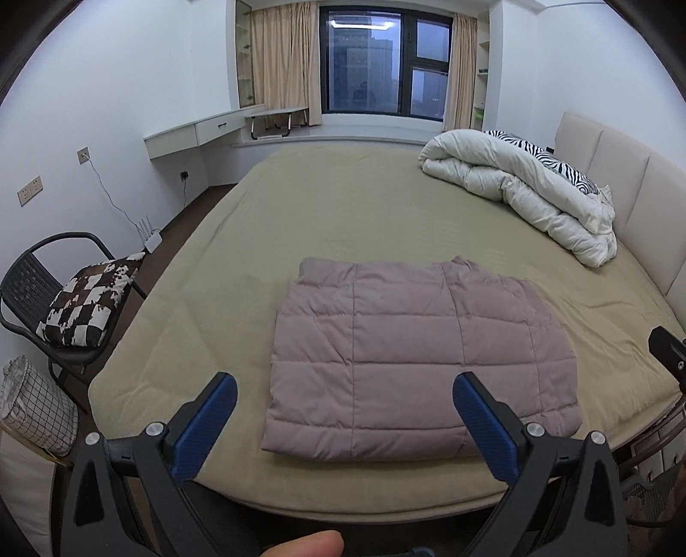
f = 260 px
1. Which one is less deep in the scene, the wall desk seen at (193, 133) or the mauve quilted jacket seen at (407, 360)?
mauve quilted jacket
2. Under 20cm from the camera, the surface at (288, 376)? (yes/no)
no
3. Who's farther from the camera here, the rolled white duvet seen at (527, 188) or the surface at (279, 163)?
surface at (279, 163)
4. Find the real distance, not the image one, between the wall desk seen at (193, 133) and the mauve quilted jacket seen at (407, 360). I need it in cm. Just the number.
194.6
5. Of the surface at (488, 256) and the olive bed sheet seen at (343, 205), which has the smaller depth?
surface at (488, 256)
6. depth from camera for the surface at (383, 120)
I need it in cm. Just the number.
258.7
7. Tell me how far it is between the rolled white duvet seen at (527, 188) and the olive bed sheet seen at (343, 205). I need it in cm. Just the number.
70.9
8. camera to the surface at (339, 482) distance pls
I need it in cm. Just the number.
26.6
